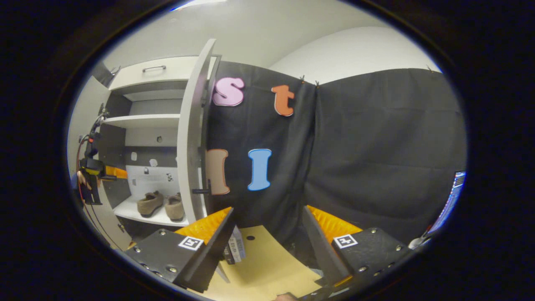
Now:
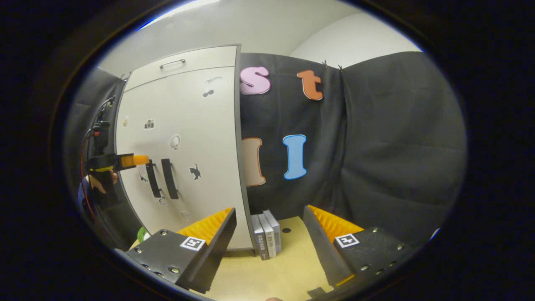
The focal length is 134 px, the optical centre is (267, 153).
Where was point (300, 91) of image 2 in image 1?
[272, 106]
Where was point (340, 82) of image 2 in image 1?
[313, 99]
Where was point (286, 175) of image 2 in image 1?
[249, 187]
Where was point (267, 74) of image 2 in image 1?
[242, 86]
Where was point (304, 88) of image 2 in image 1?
[275, 103]
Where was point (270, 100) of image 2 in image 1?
[240, 113]
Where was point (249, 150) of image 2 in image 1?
[215, 161]
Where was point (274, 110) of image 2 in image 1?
[243, 123]
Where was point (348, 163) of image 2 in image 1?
[312, 178]
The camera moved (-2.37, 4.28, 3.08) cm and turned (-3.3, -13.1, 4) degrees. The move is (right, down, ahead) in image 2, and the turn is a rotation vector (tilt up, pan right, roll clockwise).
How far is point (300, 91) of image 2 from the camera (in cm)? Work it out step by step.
Same point in image 1: (272, 106)
Lens distortion: too large to triangulate
Estimated depth ≈ 77.0 cm
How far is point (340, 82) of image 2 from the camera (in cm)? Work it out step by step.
Same point in image 1: (313, 99)
Lens distortion: too large to triangulate
Estimated depth ≈ 78.9 cm
